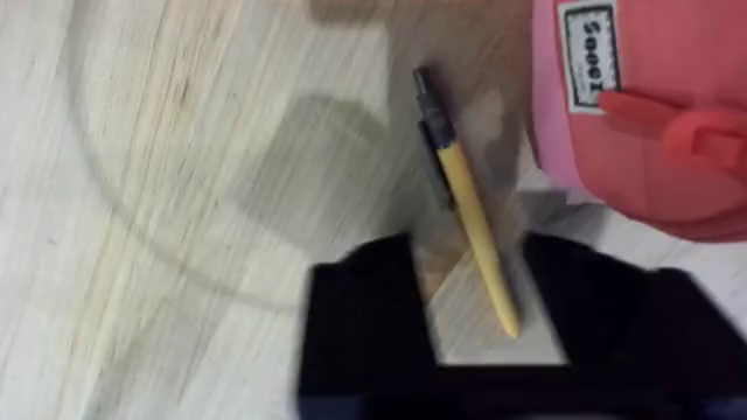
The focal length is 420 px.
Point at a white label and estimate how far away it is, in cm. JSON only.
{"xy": [587, 16], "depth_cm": 12.9}
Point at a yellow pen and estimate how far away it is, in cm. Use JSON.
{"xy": [437, 126], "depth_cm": 17.5}
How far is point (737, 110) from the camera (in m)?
0.10
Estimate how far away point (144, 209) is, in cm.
19.7
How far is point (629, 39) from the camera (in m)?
0.12
